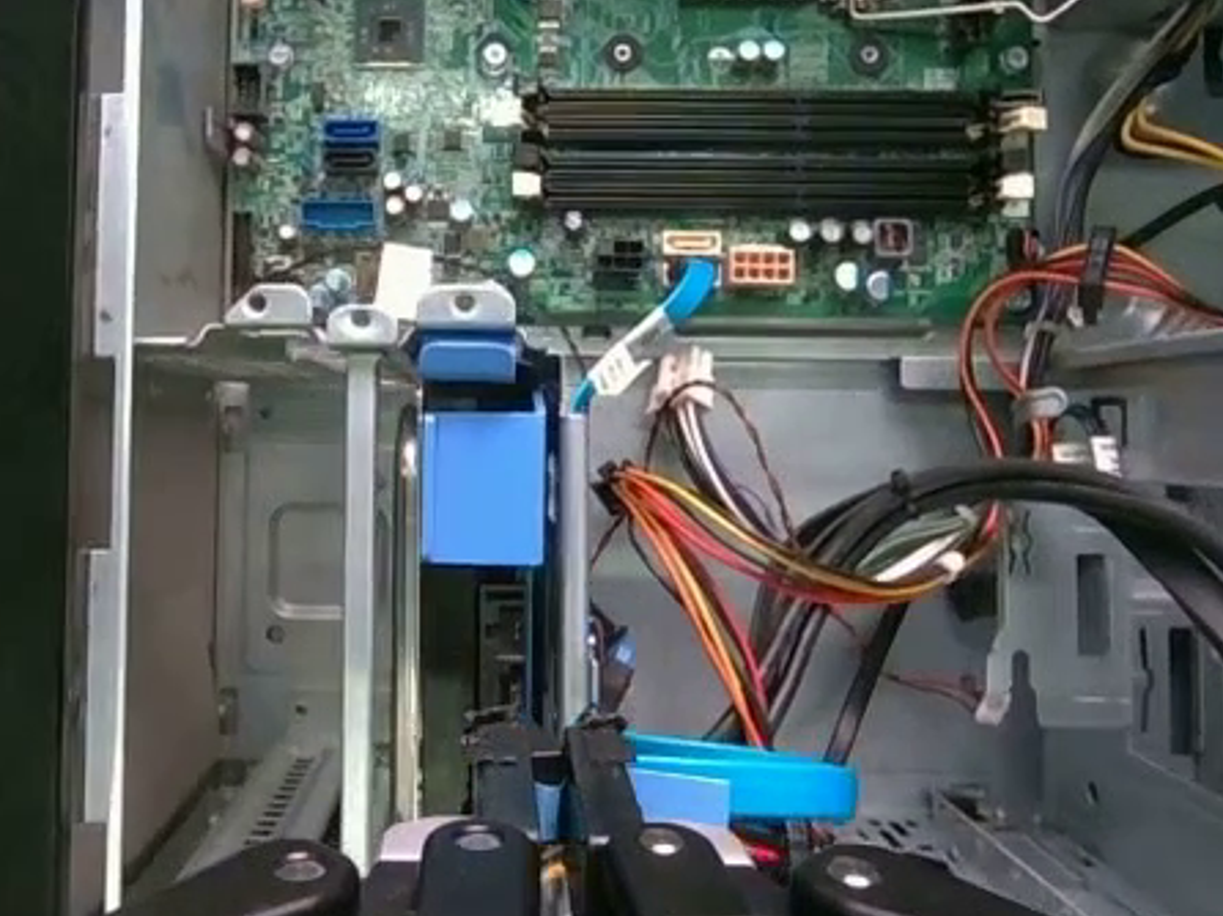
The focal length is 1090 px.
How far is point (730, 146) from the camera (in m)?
0.327
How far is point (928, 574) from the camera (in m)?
0.278
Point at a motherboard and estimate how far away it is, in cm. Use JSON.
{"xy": [560, 53], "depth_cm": 33.4}
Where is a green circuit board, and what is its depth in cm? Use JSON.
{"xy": [390, 20], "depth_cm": 33.5}
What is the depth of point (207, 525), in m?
0.329
